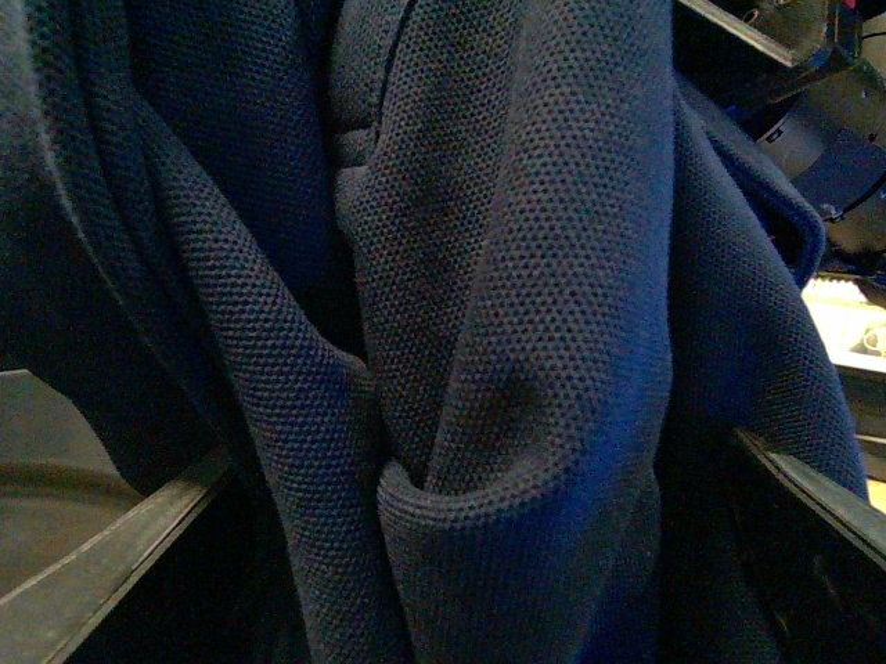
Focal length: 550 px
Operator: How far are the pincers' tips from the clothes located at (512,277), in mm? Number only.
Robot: 49
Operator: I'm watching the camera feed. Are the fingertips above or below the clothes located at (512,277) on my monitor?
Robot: below
